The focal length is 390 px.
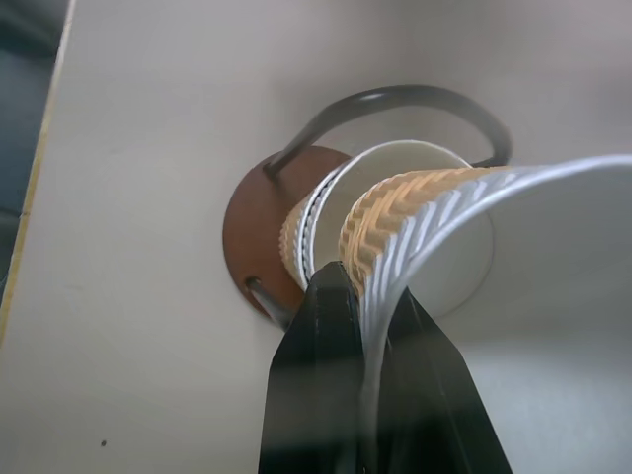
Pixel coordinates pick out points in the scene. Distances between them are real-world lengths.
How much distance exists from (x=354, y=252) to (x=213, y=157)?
0.166 meters

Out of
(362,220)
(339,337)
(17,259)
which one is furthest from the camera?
(17,259)

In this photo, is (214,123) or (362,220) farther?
(214,123)

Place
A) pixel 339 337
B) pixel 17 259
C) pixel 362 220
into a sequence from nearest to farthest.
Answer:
1. pixel 339 337
2. pixel 362 220
3. pixel 17 259

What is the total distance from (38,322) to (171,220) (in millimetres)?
88

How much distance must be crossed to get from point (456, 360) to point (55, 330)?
22.1 centimetres

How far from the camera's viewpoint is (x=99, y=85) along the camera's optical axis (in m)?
0.221

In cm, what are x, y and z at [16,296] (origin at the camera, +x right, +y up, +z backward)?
(-15.7, -3.2, -20.5)

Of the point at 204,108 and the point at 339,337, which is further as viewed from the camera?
the point at 204,108

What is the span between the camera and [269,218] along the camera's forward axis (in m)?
0.233

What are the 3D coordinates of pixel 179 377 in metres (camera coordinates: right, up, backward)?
(-0.076, -0.081, -0.224)

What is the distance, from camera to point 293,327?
0.226ft

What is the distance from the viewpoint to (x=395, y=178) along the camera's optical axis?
0.099 m

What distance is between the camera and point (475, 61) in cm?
27.5

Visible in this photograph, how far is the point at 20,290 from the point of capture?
205 mm

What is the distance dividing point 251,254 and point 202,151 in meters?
0.067

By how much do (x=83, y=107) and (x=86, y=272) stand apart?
3.69 inches

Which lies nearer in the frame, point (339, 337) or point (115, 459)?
point (339, 337)

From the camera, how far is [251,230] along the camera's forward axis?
231 millimetres

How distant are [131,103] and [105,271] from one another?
0.321 ft

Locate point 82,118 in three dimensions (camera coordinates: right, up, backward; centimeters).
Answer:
(-13.0, 6.8, -21.9)

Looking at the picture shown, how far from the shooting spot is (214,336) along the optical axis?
0.228 m

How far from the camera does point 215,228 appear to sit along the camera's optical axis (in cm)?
22.8
